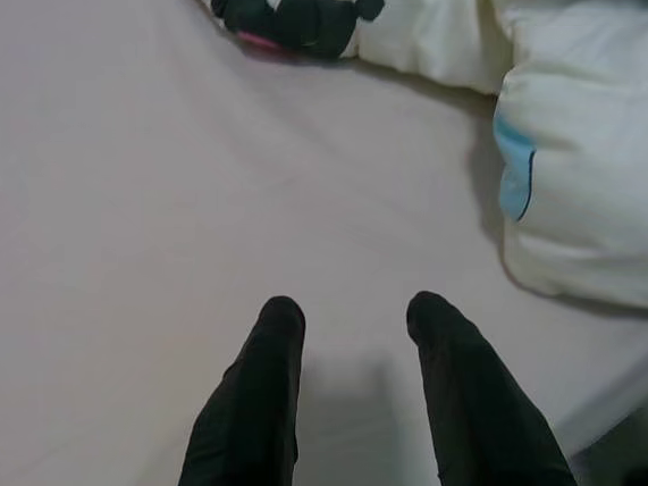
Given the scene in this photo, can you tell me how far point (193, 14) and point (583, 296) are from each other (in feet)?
1.15

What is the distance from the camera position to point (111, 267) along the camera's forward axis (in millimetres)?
278

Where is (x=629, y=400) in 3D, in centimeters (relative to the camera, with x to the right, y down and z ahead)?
(14.5, 7.5, 21.9)

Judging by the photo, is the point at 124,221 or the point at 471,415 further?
the point at 124,221

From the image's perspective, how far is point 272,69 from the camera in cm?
33.0

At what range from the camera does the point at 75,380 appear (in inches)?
9.81

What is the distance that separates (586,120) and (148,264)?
238mm

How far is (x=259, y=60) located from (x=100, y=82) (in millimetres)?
129

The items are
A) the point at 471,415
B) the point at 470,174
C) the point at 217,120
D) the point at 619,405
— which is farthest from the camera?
the point at 217,120

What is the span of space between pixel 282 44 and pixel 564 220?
22.1 centimetres

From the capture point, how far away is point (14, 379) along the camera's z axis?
0.26m

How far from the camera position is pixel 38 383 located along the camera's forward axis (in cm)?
25.2

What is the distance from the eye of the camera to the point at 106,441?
0.763ft

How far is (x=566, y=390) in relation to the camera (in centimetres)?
21.3

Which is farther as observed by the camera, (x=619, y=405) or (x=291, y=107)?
(x=291, y=107)

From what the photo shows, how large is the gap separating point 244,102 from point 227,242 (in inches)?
4.24

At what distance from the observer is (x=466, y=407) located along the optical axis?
0.07m

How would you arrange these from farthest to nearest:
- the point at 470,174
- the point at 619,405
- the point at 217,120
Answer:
the point at 217,120, the point at 470,174, the point at 619,405

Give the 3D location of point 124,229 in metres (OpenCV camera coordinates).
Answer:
(-0.125, -0.008, 0.289)

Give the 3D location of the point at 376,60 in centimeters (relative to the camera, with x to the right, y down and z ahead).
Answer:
(3.4, -11.9, 30.2)

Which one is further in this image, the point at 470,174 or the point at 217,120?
the point at 217,120

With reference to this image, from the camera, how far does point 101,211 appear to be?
0.30 m

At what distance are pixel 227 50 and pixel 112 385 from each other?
247 millimetres
